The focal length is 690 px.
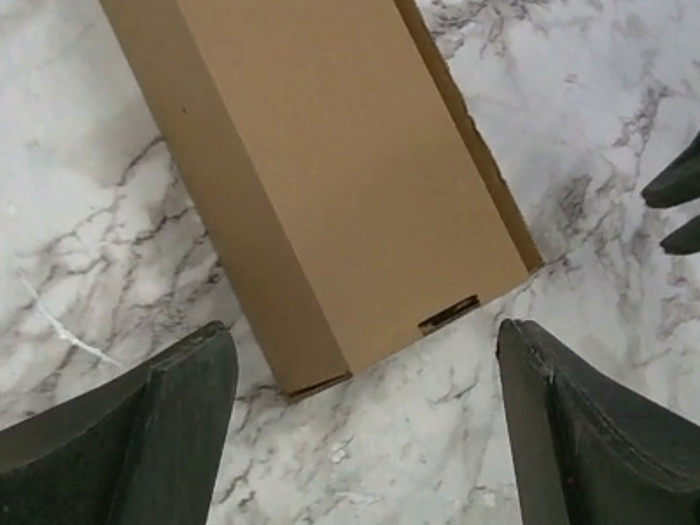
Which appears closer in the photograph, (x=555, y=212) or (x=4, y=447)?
(x=4, y=447)

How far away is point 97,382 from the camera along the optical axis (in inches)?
8.69

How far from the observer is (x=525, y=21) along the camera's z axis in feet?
1.338

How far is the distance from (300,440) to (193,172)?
0.103 metres

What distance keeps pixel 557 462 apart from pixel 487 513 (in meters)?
0.199

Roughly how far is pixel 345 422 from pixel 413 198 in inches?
3.46

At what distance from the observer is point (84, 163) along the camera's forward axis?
241 millimetres

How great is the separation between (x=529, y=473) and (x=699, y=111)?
0.460 meters

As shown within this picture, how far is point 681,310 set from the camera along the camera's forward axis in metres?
0.396

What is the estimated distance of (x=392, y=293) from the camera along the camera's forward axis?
22.4 centimetres

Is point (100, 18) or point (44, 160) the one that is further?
point (100, 18)

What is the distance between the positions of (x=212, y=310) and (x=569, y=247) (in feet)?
0.663

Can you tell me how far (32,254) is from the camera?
223mm

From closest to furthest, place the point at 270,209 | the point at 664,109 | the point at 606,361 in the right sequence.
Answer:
the point at 270,209 → the point at 606,361 → the point at 664,109

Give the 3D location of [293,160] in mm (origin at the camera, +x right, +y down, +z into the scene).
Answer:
(-18, -33, 221)

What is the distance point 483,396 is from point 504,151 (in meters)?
0.134

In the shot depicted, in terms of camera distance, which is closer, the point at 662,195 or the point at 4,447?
the point at 4,447

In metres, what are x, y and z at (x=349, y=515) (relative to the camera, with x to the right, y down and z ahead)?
(0.000, 0.091, 0.249)

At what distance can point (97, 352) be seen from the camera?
0.224 m

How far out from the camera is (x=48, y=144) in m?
0.237

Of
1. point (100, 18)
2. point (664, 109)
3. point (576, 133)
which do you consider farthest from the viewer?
point (664, 109)

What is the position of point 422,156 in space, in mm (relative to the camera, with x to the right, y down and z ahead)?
(27, -39, 252)

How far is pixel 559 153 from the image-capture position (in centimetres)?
38.2
